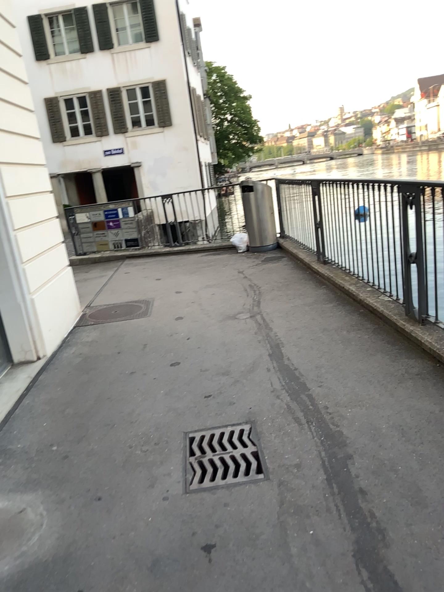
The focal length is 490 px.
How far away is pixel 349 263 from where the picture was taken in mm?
4965

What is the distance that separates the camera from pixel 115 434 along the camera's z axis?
2.86 metres

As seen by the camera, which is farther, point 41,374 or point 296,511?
point 41,374

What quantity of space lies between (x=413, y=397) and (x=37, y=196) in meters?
3.79

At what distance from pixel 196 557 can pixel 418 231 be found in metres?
2.50

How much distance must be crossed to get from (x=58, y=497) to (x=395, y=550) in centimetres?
153

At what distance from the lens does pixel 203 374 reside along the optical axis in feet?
11.7

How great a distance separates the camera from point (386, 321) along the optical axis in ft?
13.1

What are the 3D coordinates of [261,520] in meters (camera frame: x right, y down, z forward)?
(0.16, 0.93, 2.03)

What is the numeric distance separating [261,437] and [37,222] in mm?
3189

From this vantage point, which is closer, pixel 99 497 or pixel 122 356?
pixel 99 497

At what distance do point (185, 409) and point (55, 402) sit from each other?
0.96 meters

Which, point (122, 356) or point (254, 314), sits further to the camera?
point (254, 314)

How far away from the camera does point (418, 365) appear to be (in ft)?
10.4

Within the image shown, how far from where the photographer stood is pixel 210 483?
2322 mm

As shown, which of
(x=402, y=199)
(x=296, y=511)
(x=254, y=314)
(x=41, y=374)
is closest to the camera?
(x=296, y=511)

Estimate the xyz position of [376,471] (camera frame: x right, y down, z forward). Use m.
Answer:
(0.69, 0.80, 2.21)

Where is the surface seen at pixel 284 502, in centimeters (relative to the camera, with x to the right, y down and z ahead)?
(26, 89, 212)

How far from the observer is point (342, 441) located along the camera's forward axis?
2484mm

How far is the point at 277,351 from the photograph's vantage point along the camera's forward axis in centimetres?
380

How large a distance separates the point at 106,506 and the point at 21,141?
339 centimetres

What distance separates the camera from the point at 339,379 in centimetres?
315

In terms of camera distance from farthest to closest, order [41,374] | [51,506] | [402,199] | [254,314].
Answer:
1. [254,314]
2. [41,374]
3. [402,199]
4. [51,506]
